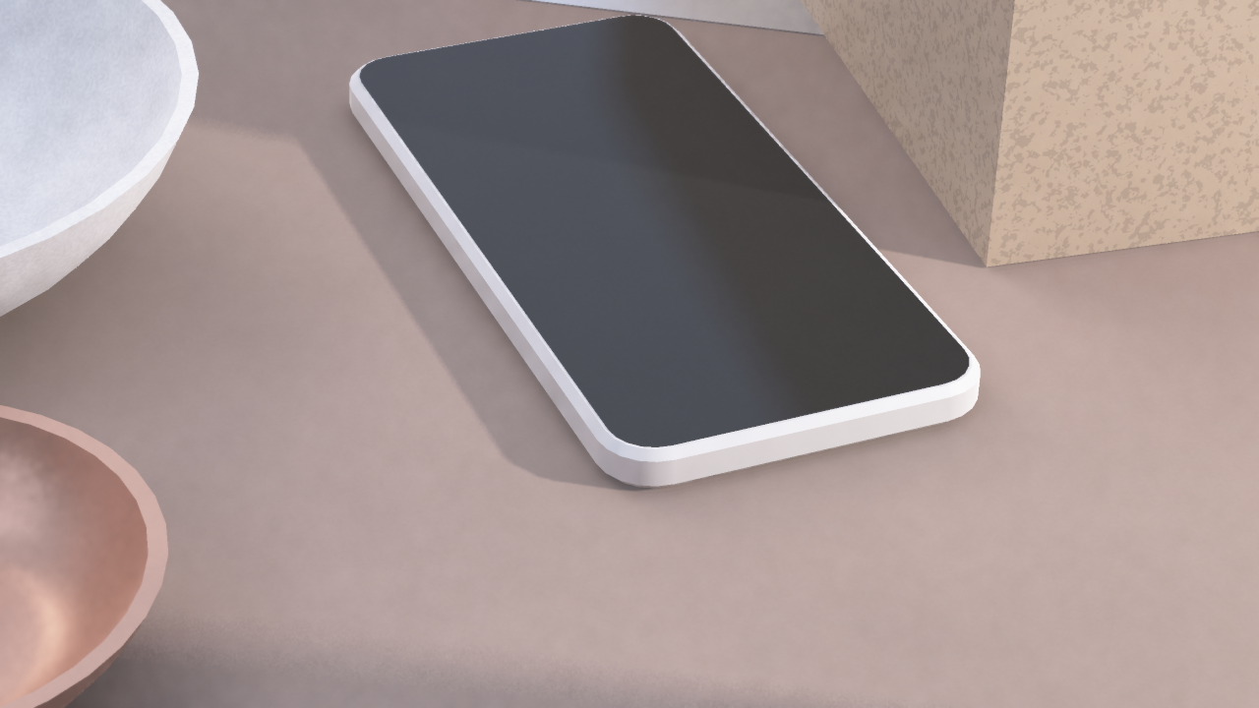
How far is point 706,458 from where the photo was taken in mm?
510

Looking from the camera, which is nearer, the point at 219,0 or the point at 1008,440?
the point at 1008,440

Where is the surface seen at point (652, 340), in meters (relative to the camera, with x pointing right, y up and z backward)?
(0.004, 0.002, -0.534)

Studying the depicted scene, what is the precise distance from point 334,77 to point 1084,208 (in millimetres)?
158

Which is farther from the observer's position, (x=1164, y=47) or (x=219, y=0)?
(x=219, y=0)

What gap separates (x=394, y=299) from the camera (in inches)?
21.98

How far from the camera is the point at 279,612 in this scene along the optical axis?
0.482 m

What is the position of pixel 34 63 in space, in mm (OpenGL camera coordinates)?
(-115, 56, -591)

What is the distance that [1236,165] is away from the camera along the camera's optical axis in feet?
1.886

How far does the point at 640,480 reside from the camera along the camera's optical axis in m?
0.510

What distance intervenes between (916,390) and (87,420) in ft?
0.465

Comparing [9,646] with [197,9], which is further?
[197,9]

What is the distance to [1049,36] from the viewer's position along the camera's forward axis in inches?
21.54

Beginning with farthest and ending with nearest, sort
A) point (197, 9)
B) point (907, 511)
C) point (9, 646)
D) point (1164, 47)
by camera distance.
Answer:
point (197, 9)
point (1164, 47)
point (907, 511)
point (9, 646)

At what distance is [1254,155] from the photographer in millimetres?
575

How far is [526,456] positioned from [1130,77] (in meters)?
0.133

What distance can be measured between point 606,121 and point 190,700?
177mm

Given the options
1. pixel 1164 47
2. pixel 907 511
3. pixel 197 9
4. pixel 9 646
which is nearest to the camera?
pixel 9 646

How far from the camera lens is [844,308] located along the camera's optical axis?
1.786 feet

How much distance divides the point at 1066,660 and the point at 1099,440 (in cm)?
6.1

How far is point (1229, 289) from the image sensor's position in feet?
1.865

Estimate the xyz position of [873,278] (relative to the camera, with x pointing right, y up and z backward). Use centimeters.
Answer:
(4.4, 1.4, -55.3)

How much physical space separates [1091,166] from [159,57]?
173mm
